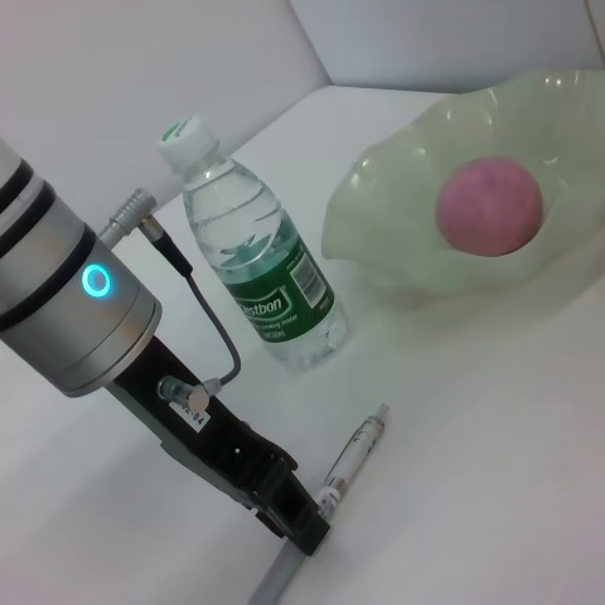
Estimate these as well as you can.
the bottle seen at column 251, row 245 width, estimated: 0.057 m
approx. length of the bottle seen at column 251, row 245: 0.180 m
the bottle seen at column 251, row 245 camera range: 0.464 m
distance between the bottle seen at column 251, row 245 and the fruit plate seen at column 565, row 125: 0.240 m
